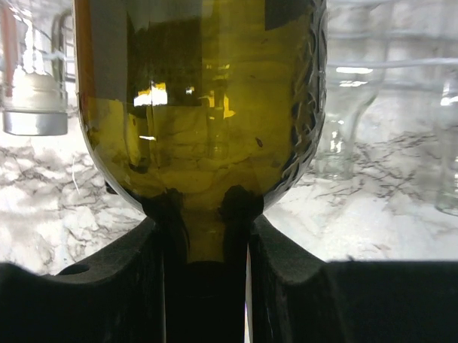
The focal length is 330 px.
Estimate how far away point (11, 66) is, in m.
0.175
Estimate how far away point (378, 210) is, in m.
0.296
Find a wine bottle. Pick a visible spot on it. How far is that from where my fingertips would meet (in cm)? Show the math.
Where the fingertips would meet: at (211, 206), depth ≈ 14.9 cm
Wine bottle: at (203, 95), depth ≈ 8.7 cm
Ahead = object depth − fingertip depth = 8.7 − 14.9 = -6.2 cm
Right of the fingertips ≈ 0.0 cm
Down from the fingertips ≈ -3.7 cm
Straight-line distance = √(ahead² + right² + down²) = √((-6.2)² + 0.0² + (-3.7)²) = 7.2 cm
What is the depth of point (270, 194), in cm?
10.2
